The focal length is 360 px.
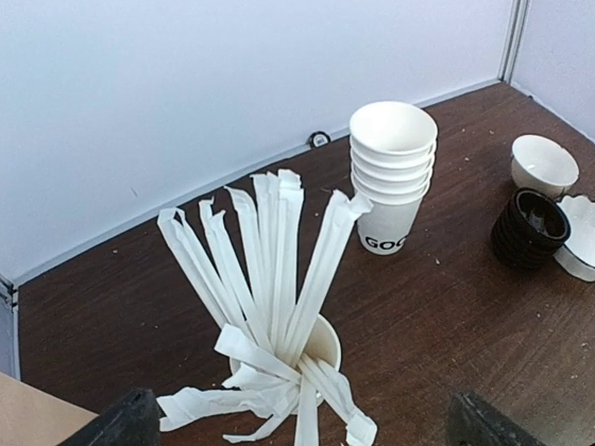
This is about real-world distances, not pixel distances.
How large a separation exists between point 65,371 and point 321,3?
0.629 m

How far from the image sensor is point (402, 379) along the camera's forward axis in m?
0.343

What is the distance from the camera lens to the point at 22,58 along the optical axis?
318mm

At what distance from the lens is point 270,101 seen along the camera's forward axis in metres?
0.544

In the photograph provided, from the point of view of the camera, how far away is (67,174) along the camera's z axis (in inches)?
17.61

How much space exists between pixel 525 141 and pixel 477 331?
32.4 centimetres

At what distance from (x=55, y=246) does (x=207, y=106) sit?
34.5 cm

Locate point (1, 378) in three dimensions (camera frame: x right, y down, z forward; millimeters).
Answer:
(-199, 103, 167)

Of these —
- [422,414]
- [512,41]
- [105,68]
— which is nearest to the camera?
[422,414]

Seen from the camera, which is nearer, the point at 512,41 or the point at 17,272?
the point at 17,272

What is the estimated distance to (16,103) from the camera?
345 mm

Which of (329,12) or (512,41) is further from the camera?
(512,41)

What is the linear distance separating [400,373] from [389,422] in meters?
0.055

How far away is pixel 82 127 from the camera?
1.375 ft

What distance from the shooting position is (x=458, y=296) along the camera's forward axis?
1.302 feet

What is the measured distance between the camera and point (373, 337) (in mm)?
379

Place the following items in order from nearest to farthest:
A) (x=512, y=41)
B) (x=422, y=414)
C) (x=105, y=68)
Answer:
(x=422, y=414) < (x=105, y=68) < (x=512, y=41)

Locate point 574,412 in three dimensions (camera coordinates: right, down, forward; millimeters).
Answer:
(312, 212, 279)

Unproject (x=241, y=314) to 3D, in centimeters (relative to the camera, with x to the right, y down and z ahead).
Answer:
(-4.3, 7.0, 26.6)

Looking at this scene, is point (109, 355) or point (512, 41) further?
point (512, 41)

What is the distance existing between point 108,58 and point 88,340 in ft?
1.206

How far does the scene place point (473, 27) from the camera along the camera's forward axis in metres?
0.620

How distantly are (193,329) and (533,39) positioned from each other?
2.999 feet
